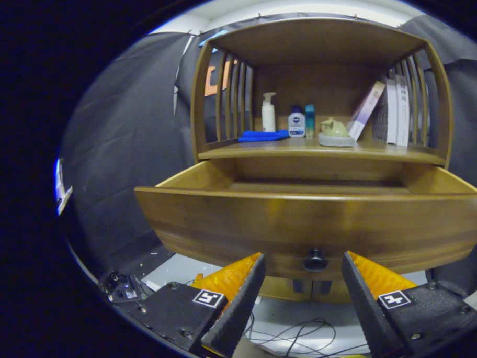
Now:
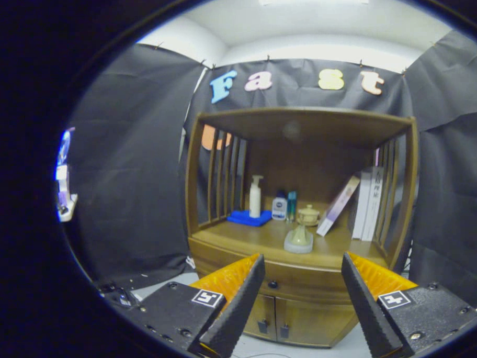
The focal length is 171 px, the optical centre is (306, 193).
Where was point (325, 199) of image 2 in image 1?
[345, 111]
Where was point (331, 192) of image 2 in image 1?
[351, 103]
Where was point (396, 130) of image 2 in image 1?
[412, 46]
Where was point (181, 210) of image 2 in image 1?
[182, 165]
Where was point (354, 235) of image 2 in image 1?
[389, 139]
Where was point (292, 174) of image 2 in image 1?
[307, 90]
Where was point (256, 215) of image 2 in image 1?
[272, 130]
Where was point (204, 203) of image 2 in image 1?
hidden
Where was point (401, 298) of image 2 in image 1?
on the gripper
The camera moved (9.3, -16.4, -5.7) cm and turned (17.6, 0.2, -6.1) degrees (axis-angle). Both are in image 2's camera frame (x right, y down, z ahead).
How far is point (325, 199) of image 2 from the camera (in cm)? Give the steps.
Match in image 1: (345, 111)
Lens distortion: too large to triangulate
Depth by eye ≈ 68.8 cm
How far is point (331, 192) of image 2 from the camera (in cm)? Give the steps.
Match in image 1: (351, 103)
Lens distortion: too large to triangulate
Depth by eye ≈ 68.1 cm
